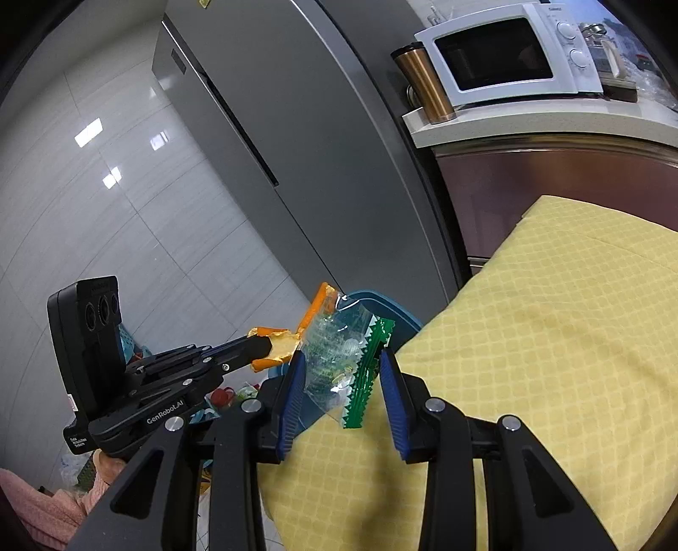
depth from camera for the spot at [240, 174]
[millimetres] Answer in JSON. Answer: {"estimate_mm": 951}
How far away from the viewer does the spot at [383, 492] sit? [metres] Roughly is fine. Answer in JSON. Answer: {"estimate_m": 0.13}
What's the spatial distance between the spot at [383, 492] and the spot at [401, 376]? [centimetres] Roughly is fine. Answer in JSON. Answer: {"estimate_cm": 10}
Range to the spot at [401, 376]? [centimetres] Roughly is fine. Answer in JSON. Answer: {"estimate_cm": 10}
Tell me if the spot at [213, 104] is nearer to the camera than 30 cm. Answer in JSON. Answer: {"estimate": false}
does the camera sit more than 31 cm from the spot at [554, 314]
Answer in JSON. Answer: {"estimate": false}
